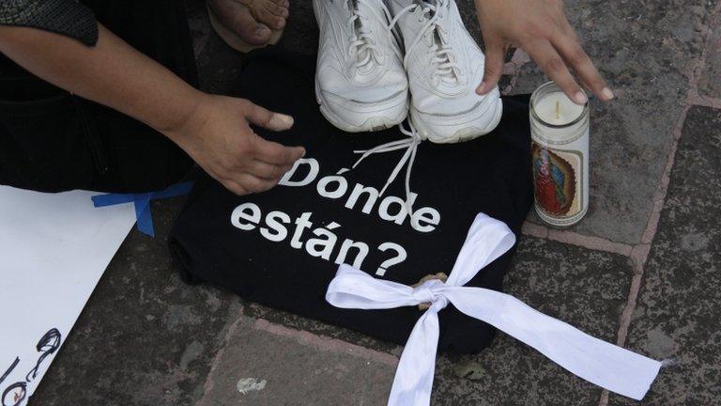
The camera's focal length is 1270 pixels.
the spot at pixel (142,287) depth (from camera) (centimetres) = 156
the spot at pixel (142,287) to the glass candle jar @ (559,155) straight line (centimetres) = 54
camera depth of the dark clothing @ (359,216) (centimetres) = 153
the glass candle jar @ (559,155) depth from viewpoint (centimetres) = 141
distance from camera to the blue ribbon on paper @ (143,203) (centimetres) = 161
